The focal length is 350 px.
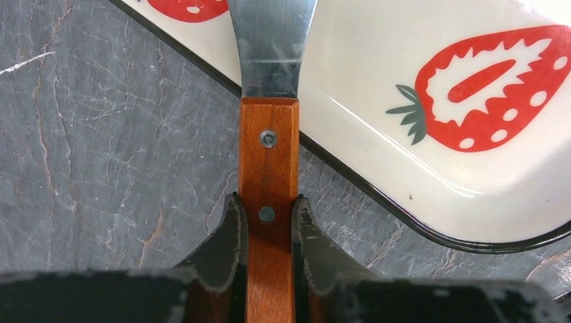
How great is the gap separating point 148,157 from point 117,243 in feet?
0.263

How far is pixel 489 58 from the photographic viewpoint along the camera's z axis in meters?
0.137

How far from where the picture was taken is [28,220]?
272 millimetres

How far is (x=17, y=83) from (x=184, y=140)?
12.4cm

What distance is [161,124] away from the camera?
0.200 m

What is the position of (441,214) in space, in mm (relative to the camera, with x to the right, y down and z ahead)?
(68, 23, 155)

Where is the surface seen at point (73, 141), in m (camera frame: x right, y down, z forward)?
(-0.138, -0.013, 0.226)

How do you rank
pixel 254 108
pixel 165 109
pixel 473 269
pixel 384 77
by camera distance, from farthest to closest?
1. pixel 165 109
2. pixel 473 269
3. pixel 384 77
4. pixel 254 108

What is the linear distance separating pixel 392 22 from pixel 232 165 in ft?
0.349

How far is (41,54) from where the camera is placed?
208 millimetres

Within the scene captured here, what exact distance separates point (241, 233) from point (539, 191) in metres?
0.126

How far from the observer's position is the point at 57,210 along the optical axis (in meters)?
0.256

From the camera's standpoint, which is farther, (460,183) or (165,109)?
(165,109)

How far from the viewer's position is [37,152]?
240 millimetres

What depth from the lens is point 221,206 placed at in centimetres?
20.8

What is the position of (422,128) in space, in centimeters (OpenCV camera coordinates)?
(5.9, -1.4, 15.3)

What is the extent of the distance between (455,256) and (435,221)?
0.114ft

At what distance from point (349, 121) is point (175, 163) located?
10.6 centimetres

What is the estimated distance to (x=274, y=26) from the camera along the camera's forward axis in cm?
12.1

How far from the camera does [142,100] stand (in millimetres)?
198

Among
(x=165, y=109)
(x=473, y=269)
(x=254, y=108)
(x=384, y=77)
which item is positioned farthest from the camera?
(x=165, y=109)

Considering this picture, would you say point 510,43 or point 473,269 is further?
point 473,269

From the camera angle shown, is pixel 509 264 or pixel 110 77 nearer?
pixel 509 264
